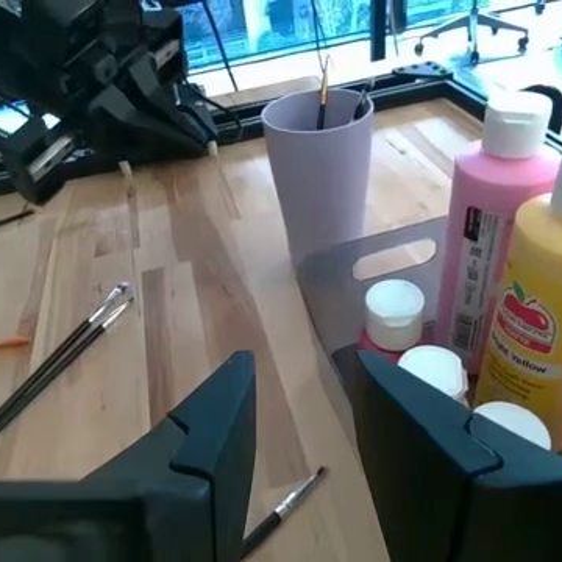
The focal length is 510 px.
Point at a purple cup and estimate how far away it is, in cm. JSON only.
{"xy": [320, 158], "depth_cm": 33.8}
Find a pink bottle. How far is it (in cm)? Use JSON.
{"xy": [508, 164], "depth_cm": 23.2}
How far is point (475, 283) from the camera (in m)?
0.27
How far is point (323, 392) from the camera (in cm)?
32.3
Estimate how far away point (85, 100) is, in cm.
34.1
